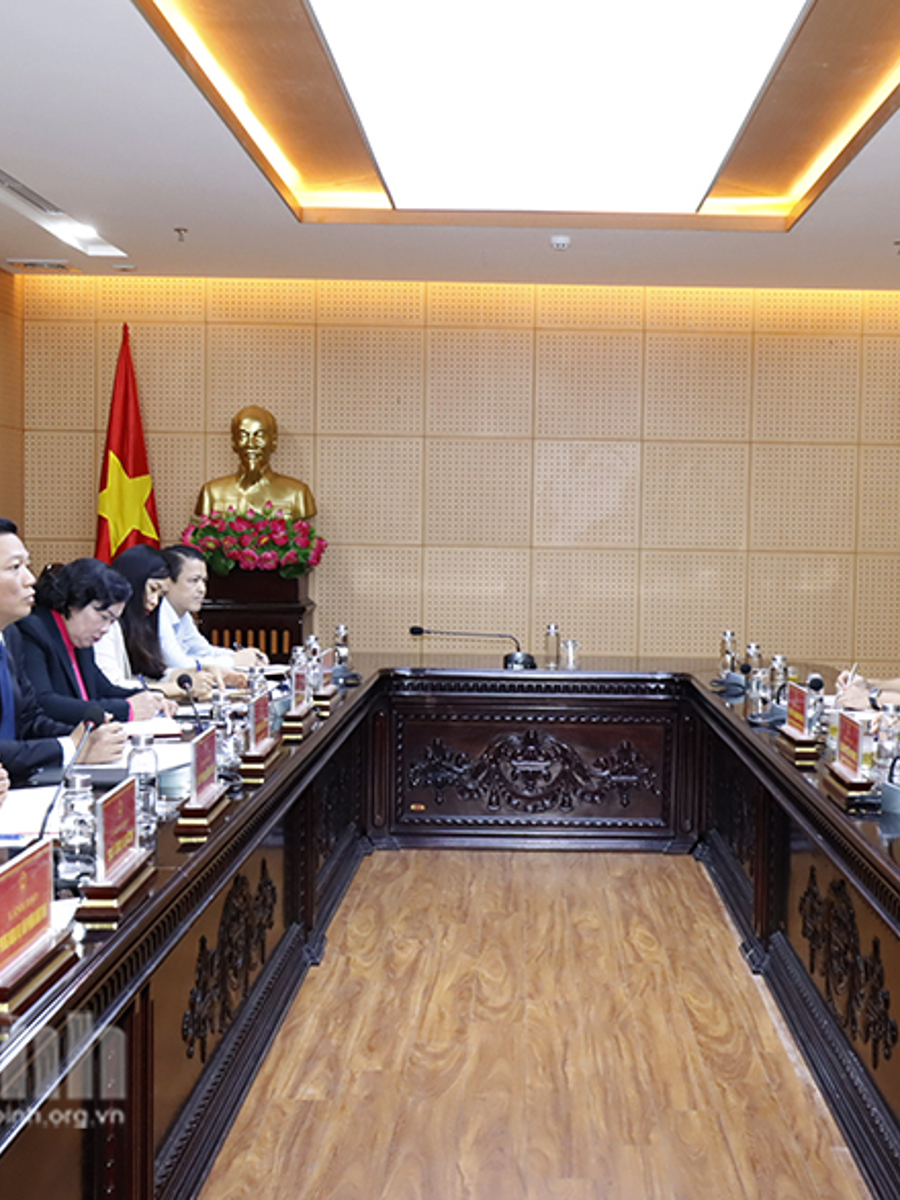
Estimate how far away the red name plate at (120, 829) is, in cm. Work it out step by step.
Opposite edges: (120, 783), (118, 877)
Physical span ≈ 14.5 cm
Span in pixels = √((120 − 118)² + (877 − 783)²) = 94 px
Focal length ≈ 1310 px
Distance from the camera = focal length × physical span ÷ span in pixels = 1310 × 14.5 ÷ 94 = 202.1 cm
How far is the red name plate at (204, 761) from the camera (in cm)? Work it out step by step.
Opposite edges: (204, 730), (204, 789)
Physical span ≈ 11.8 cm
Span in pixels = 789 − 730 = 59 px
Distance from the camera = focal length × physical span ÷ span in pixels = 1310 × 11.8 ÷ 59 = 262.0 cm
